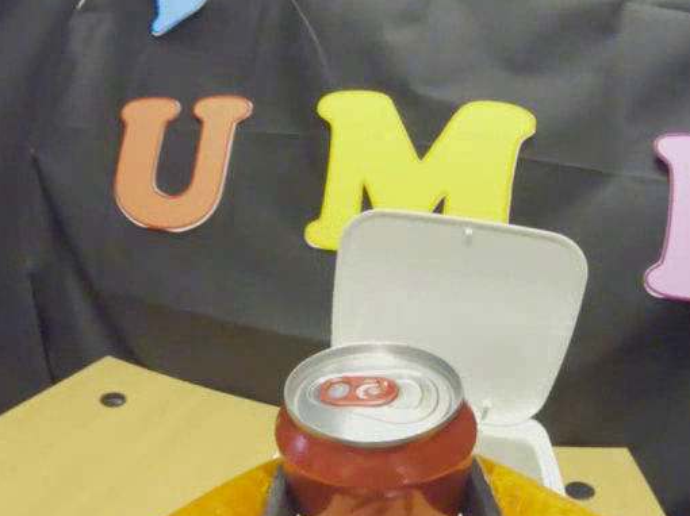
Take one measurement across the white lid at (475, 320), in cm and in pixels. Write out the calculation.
Actual size ≈ 19.7 cm
Endpoints: (334, 297), (570, 336)
Apparent size = √((570 − 334)² + (336 − 297)²) = 239 px
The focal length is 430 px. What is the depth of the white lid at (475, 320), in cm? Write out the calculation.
Distance = focal length × actual size / apparent size = 430 × 19.7 / 239 = 35.4 cm
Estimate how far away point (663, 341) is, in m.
0.62
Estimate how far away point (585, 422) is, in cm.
70.1
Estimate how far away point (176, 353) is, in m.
0.81
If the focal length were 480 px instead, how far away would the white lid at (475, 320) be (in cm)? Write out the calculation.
Distance = focal length × actual size / apparent size = 480 × 19.7 / 239 = 39.6 cm
